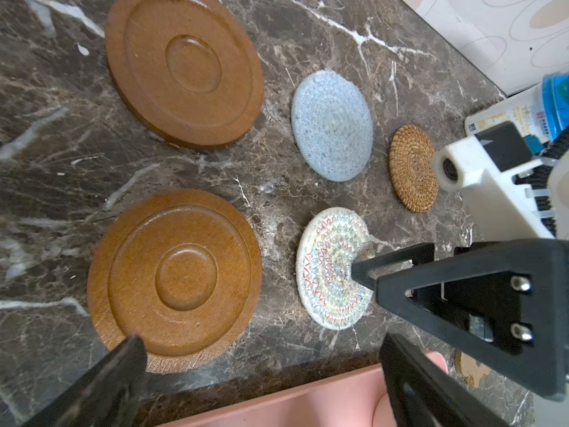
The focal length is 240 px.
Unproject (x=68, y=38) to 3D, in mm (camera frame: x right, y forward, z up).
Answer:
(-130, 132, 98)

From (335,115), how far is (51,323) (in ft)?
0.86

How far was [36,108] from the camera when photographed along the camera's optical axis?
0.398ft

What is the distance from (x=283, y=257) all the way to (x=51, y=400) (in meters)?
0.16

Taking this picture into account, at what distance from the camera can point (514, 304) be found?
128 millimetres

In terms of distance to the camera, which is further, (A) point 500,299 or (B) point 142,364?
(A) point 500,299

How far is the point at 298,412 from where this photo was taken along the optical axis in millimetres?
200

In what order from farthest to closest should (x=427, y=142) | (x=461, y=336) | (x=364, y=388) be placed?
(x=427, y=142), (x=364, y=388), (x=461, y=336)

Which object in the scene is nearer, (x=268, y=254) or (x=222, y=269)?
(x=222, y=269)

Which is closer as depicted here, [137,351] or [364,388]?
[137,351]

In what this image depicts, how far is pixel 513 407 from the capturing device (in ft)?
1.48

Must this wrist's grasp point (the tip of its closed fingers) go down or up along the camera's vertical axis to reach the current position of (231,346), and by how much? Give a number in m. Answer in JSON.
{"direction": "down", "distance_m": 0.042}

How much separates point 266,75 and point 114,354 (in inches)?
8.36

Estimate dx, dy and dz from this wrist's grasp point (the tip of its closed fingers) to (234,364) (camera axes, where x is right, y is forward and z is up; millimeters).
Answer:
(-29, 81, -55)

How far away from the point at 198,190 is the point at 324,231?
0.393 feet

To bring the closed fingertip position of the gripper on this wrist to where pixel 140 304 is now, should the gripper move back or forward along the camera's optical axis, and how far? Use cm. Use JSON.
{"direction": "forward", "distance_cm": 4.2}

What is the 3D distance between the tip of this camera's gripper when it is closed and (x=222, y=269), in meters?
0.08

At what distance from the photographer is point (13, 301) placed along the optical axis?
11.1cm

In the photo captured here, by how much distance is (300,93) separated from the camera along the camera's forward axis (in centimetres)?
22.2

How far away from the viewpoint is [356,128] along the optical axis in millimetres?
262

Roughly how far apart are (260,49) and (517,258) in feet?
0.72

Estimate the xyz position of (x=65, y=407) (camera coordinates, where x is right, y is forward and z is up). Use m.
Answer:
(-0.055, 0.056, -0.046)

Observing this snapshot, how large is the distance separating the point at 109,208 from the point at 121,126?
1.98 inches

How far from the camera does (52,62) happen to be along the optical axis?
0.13 m

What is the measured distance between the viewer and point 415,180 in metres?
0.32

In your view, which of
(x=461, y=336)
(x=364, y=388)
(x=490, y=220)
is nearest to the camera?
(x=461, y=336)

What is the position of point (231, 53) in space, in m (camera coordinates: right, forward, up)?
(-0.042, 0.182, 0.116)
